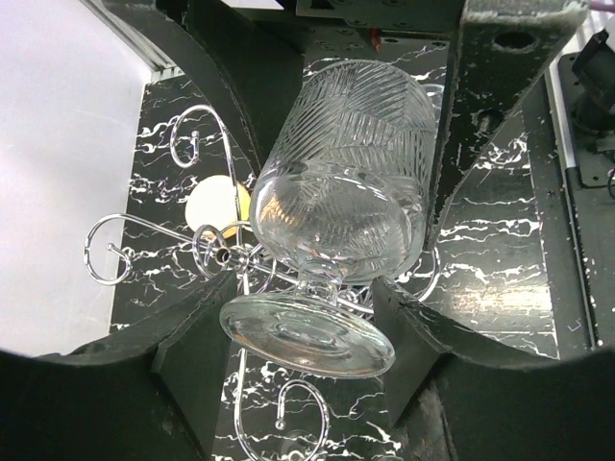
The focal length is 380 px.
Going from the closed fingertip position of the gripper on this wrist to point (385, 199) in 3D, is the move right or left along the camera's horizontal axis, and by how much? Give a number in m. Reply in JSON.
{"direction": "right", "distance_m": 0.027}

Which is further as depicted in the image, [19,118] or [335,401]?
[19,118]

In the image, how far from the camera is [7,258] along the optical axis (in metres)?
0.52

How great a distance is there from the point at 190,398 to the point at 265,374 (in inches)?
19.87

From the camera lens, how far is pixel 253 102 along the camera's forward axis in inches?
5.80

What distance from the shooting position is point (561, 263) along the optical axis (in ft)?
1.58

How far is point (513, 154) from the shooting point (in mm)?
524

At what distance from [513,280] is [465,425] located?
48.7cm

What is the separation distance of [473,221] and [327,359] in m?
0.47

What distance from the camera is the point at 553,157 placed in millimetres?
519

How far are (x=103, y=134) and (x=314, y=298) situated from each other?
72.3 centimetres

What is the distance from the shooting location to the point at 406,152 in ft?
0.44

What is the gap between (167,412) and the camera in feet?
0.24

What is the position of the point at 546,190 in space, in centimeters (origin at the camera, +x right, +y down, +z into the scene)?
(32.9, -6.0, 51.4)

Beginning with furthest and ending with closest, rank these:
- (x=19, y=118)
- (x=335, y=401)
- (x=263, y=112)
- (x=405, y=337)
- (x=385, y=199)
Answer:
(x=19, y=118) > (x=335, y=401) > (x=263, y=112) > (x=385, y=199) > (x=405, y=337)

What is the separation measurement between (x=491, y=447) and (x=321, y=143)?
0.326 feet

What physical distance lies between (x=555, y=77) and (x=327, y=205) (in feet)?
1.89

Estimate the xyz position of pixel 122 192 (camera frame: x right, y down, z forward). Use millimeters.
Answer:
(-366, -81, 732)

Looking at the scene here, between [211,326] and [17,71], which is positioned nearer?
[211,326]

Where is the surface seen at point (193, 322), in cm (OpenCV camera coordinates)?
(-2.8, 2.2, 9.2)

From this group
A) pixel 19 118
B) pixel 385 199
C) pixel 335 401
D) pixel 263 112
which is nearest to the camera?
pixel 385 199

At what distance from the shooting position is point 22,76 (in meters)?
0.56

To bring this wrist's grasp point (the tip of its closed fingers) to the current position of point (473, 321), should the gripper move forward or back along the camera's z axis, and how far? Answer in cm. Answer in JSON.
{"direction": "forward", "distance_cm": 33.9}

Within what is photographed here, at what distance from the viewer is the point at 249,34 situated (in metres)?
0.14

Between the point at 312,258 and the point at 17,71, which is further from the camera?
the point at 17,71

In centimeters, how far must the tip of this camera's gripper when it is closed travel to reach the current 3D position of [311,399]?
43.8

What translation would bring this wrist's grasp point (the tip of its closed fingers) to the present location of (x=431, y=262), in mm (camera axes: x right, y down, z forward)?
(174, 21, 374)
